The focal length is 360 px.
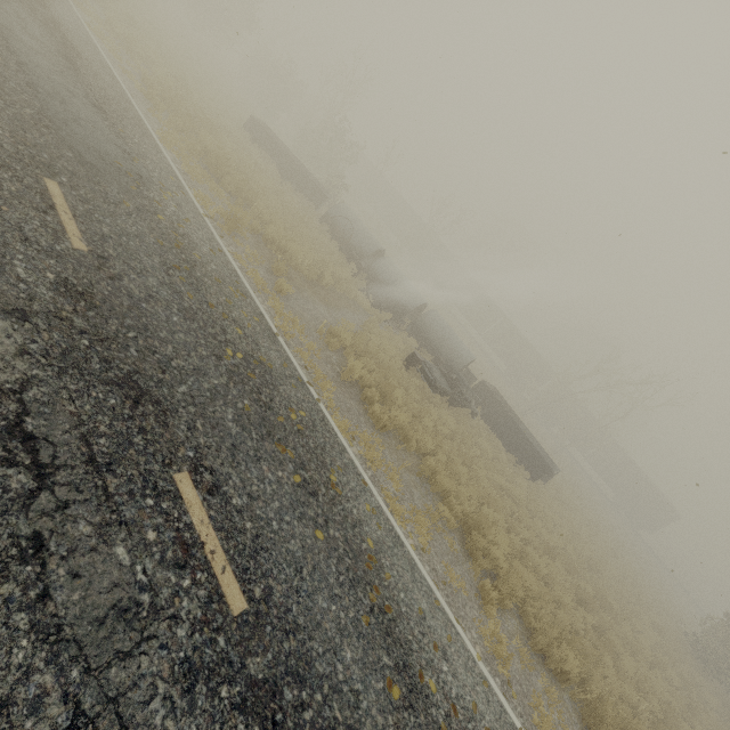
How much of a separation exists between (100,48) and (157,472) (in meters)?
15.2

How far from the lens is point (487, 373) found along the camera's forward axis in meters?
34.8

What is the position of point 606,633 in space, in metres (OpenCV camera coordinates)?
(7.65, 8.52, 11.57)

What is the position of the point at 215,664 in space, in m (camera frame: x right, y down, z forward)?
(-1.24, 2.48, 3.03)

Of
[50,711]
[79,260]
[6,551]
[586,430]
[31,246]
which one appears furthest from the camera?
[586,430]

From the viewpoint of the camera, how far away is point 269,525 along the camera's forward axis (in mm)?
4367

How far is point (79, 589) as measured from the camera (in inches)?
106

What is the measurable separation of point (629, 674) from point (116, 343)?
49.6ft

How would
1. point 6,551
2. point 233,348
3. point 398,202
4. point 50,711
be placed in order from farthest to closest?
point 398,202, point 233,348, point 6,551, point 50,711

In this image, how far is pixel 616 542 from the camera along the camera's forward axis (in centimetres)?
2548

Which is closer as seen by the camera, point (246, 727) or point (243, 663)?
point (246, 727)

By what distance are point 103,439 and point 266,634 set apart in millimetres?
2448

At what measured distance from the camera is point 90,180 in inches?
245

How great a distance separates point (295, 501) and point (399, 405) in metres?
5.95

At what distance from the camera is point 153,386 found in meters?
4.40

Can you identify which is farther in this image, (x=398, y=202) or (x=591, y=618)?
(x=398, y=202)

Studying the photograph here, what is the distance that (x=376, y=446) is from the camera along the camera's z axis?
27.8 ft

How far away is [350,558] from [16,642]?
354 cm

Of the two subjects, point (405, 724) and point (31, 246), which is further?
point (31, 246)

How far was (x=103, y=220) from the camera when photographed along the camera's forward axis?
18.9 ft

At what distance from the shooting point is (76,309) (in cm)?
429
